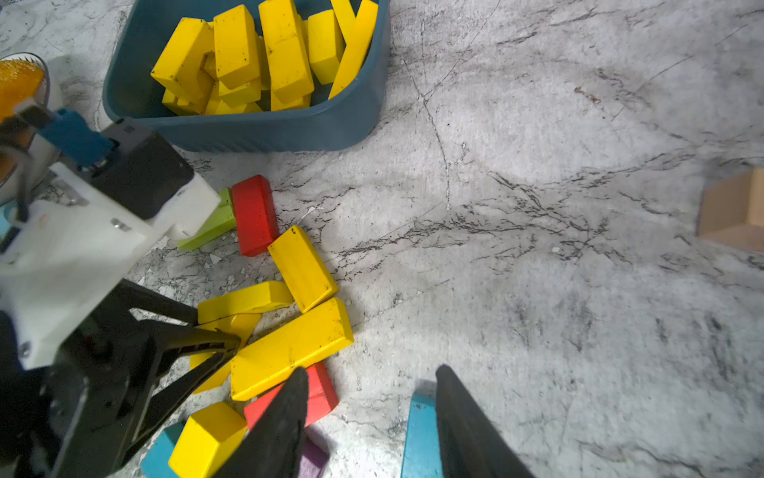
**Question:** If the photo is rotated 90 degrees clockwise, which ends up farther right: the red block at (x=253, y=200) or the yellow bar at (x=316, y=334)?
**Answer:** The red block

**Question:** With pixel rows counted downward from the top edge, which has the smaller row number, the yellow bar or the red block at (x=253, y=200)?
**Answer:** The red block

